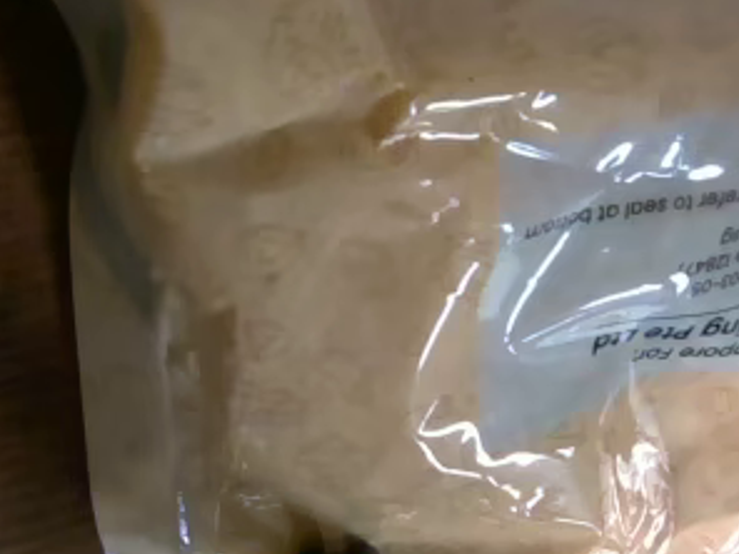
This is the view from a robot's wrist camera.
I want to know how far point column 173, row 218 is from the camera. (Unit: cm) 7.9
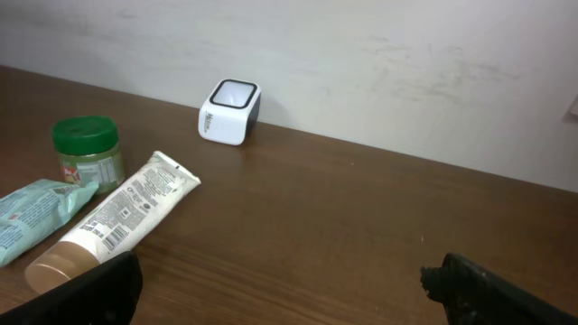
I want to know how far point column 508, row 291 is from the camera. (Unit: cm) 6.6
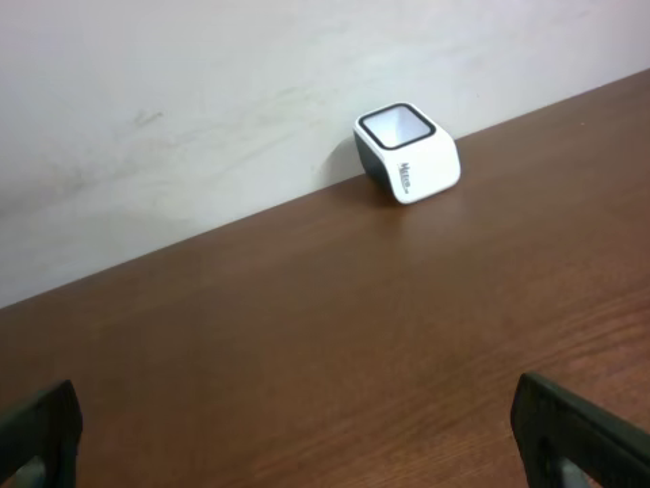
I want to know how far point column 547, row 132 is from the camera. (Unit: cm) 60.8
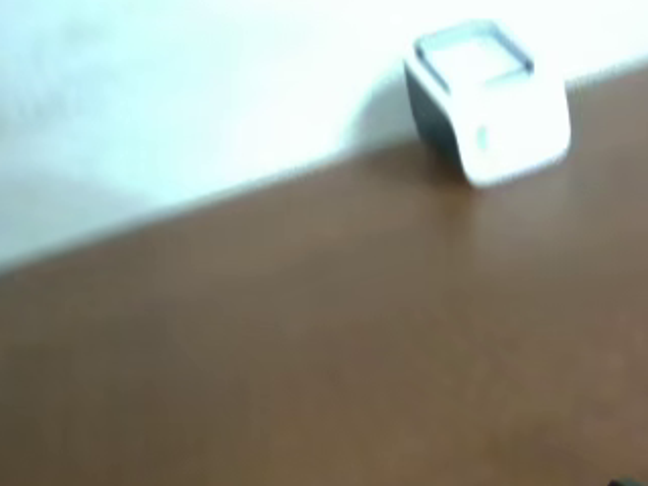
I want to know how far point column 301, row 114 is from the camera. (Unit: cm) 60.8
